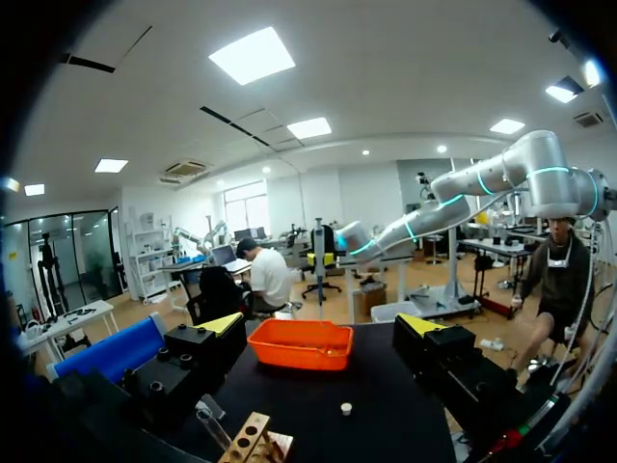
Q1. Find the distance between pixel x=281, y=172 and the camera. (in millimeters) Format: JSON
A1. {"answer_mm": 5005}

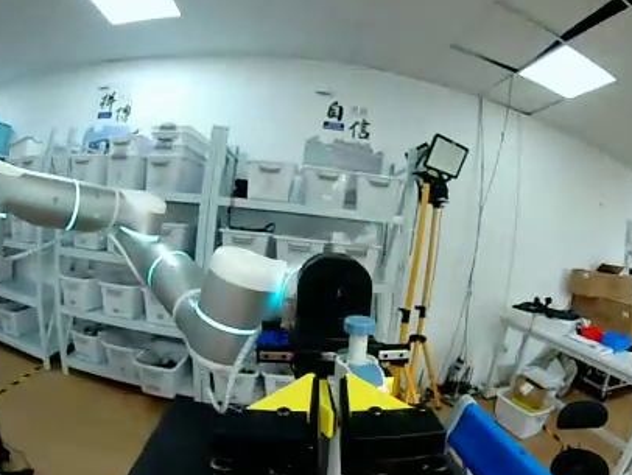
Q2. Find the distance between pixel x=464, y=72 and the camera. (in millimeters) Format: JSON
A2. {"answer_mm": 2201}

